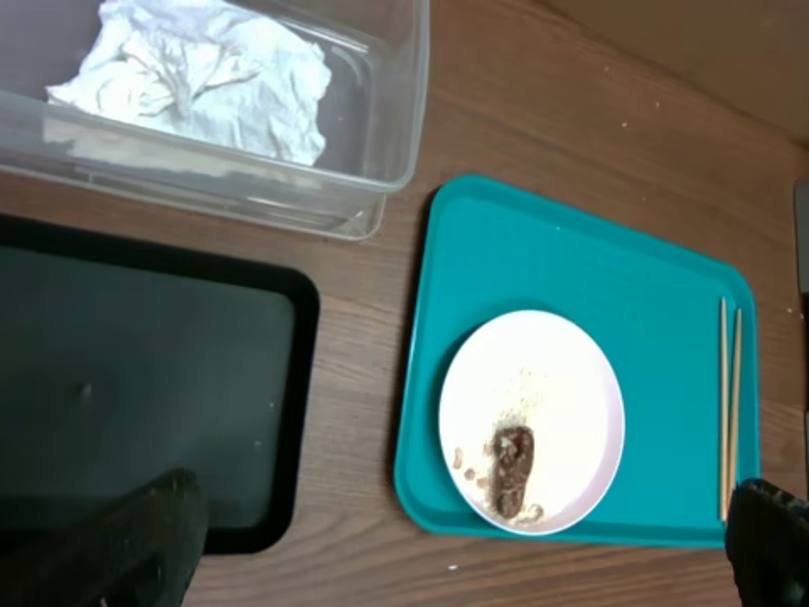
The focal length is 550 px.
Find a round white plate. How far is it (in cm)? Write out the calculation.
Pixel: (528, 368)
Edges: (531, 311), (531, 533)
Size in pixels = 533 - 311 = 222 px
Actual size ≈ 18.5 cm
Depth = focal length · actual size / size in pixels = 550 · 18.5 / 222 = 45.8 cm
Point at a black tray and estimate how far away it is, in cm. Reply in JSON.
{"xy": [120, 348], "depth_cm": 35.6}
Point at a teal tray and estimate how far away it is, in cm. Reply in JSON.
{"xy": [521, 253], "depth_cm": 51.3}
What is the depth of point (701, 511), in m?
0.553
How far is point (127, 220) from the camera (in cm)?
37.2
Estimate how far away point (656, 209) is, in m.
0.609
